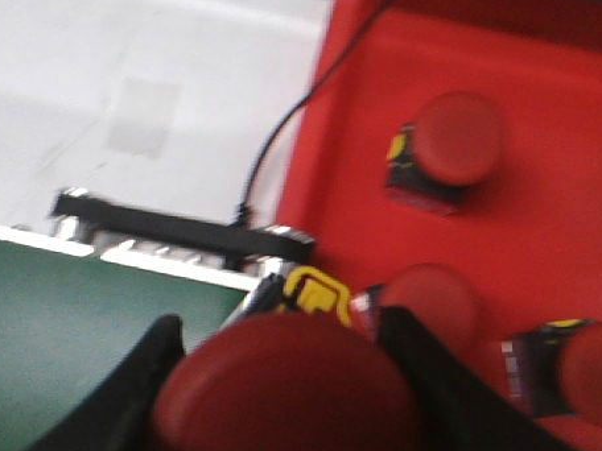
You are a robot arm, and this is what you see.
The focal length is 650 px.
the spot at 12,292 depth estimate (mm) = 246
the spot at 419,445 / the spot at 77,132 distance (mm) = 284
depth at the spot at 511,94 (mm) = 340
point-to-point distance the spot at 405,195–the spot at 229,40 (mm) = 126
